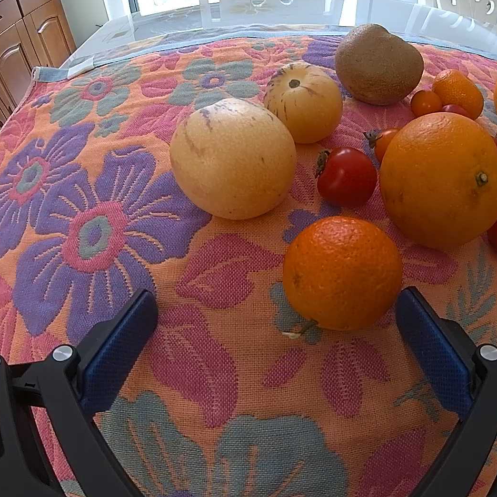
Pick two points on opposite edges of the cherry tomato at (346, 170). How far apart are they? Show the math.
Physical size ≈ 2.7 cm
Endpoints: (346, 206), (347, 147)
Apparent size = sqrt((347 - 346)^2 + (206 - 147)^2) = 59 px
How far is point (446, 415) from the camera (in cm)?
7.8
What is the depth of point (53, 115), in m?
0.195
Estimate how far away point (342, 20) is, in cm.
32.5
